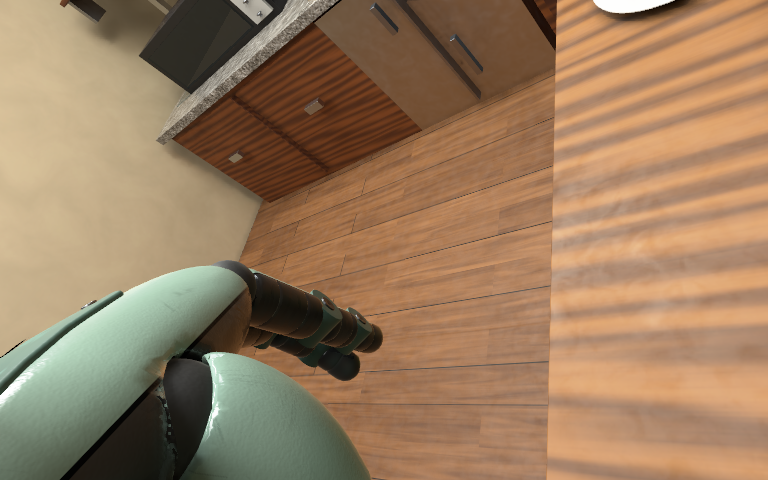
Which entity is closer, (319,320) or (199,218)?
(319,320)

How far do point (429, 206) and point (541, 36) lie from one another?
36.68 inches

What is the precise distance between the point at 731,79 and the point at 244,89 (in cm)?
267.1

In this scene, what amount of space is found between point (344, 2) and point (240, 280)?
2.39 metres

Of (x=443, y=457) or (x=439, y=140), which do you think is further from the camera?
(x=439, y=140)

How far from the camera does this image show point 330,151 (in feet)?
10.42

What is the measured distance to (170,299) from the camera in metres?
0.09

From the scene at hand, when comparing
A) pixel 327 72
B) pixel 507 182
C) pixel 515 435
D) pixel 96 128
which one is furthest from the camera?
pixel 96 128

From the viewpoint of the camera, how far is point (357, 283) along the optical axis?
2533mm

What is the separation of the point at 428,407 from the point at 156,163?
8.808ft

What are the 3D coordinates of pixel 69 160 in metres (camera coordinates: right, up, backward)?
(-1.982, 0.501, -3.029)

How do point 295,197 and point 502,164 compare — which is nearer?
point 502,164

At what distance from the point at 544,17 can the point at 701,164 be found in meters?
1.96

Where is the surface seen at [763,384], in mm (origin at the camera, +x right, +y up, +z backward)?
(327, -124, -413)

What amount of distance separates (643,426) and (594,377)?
0.218ft

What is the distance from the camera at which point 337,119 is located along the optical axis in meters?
2.90

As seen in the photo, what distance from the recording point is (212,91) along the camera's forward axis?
284.6 cm

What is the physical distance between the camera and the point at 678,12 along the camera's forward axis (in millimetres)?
683

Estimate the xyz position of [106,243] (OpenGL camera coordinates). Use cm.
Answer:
(-177.8, -2.2, -307.9)

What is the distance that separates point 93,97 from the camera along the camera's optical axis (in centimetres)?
322.0

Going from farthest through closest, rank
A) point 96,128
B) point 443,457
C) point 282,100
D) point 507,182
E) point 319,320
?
point 96,128 → point 282,100 → point 507,182 → point 443,457 → point 319,320

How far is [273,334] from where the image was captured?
0.16 m

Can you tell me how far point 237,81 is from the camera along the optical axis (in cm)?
273.6
